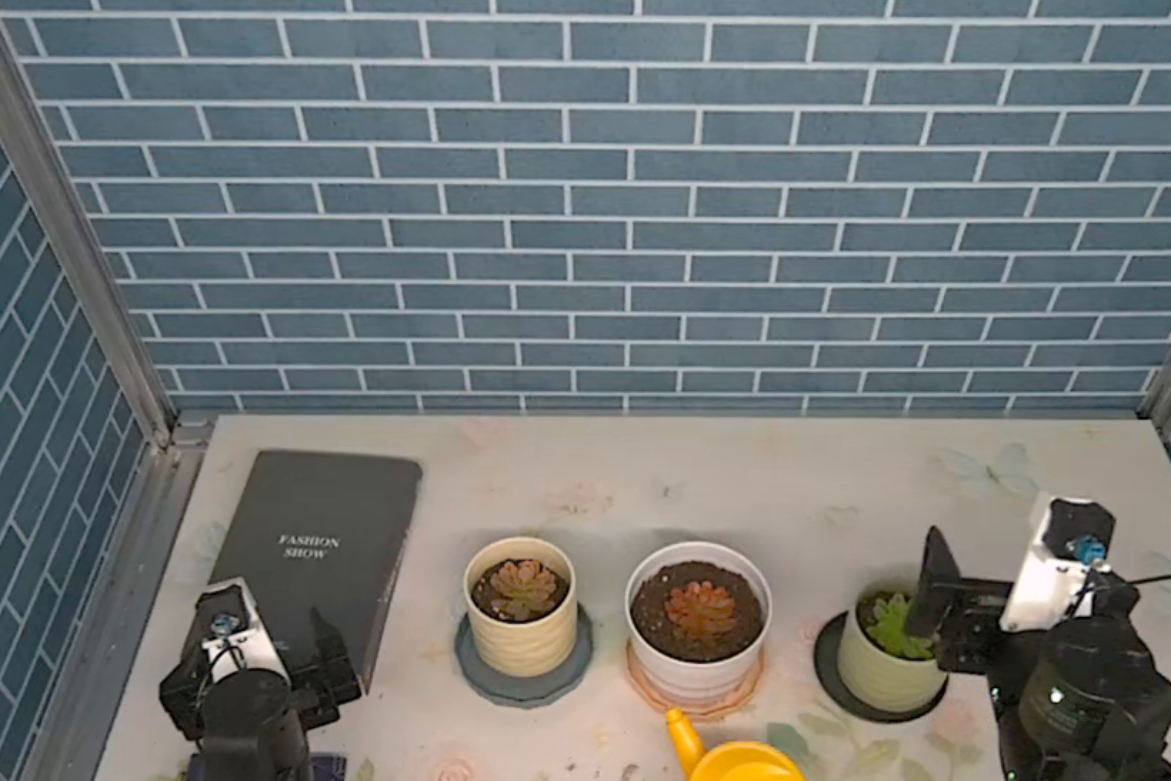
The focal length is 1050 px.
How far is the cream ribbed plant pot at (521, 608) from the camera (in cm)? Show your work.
Edge pixels: (469, 608), (573, 608)
Physical size ≈ 10.0 cm
Size in the image = 573 - 469 = 104 px
Depth = focal length · physical size / size in the image = 1050 · 10.0 / 104 = 101.0 cm
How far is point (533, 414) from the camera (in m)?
1.272
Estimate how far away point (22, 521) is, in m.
0.994
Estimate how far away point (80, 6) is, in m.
0.905
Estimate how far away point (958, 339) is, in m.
1.189
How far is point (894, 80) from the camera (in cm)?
95.7
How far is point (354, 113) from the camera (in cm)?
97.8
